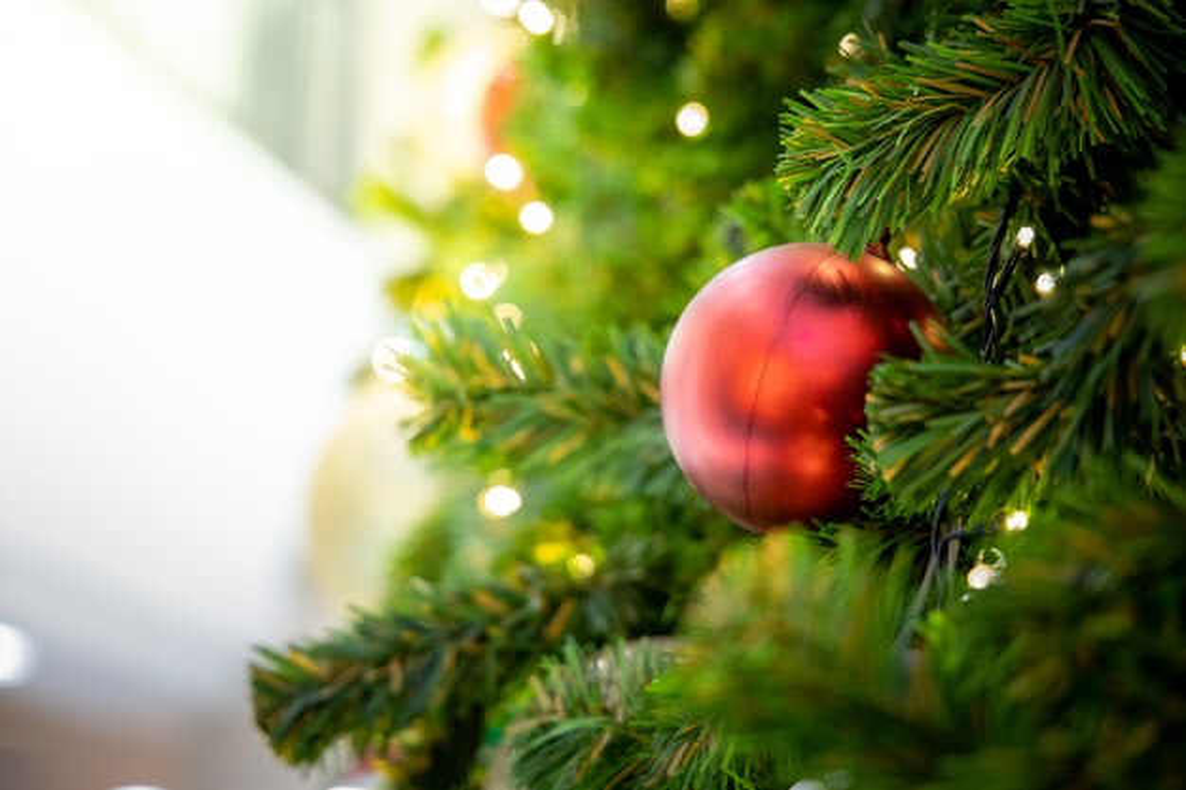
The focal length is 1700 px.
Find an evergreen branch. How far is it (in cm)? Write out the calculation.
Pixel: (546, 406)
Edges: (406, 364), (664, 440)
Size in pixels = sqrt((664 - 406)^2 + (440 - 364)^2) = 269 px
Actual size ≈ 8.7 cm
Depth = focal length * actual size / size in pixels = 1700 * 8.7 / 269 = 55.0 cm
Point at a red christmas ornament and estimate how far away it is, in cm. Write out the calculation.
Pixel: (781, 377)
Edges: (717, 506), (842, 256)
Size in pixels = sqrt((842 - 717)^2 + (506 - 256)^2) = 280 px
Actual size ≈ 7.2 cm
Depth = focal length * actual size / size in pixels = 1700 * 7.2 / 280 = 43.7 cm
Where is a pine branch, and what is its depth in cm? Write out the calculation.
Pixel: (440, 664)
Edges: (266, 732), (652, 584)
Size in pixels = sqrt((652 - 266)^2 + (732 - 584)^2) = 413 px
Actual size ≈ 13.2 cm
Depth = focal length * actual size / size in pixels = 1700 * 13.2 / 413 = 54.3 cm
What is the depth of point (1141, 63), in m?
0.42
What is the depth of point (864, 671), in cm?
34.0
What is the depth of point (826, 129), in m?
0.43
